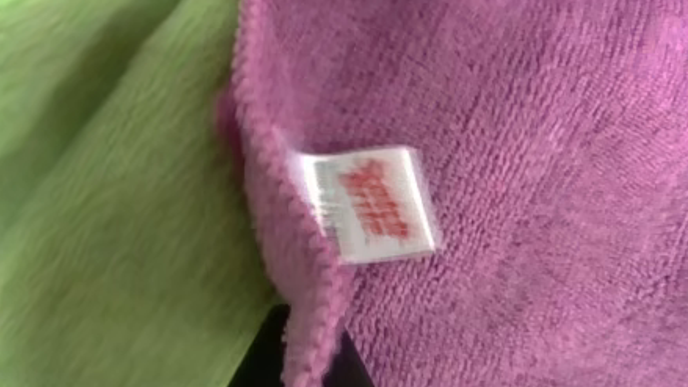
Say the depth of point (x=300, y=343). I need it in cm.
7.6

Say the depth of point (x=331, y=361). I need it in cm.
7.1

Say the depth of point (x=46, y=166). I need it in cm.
8.5

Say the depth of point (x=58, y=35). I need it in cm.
8.0

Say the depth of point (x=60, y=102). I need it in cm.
8.3

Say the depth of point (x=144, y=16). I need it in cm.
8.7

